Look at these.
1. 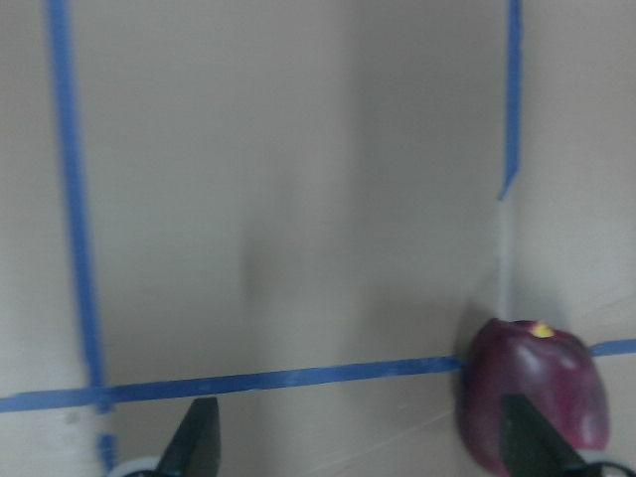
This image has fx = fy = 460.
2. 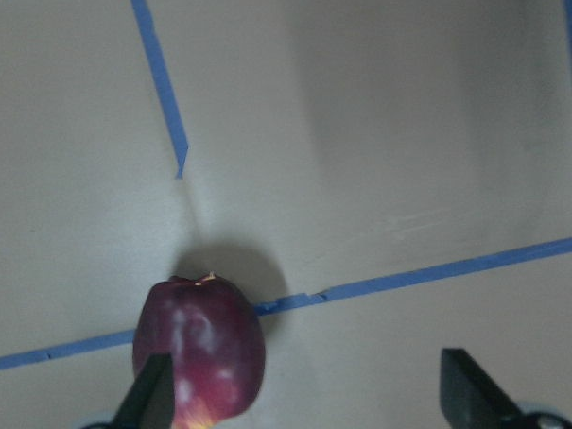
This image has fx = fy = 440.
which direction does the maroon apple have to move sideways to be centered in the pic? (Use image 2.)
right

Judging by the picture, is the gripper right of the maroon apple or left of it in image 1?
left

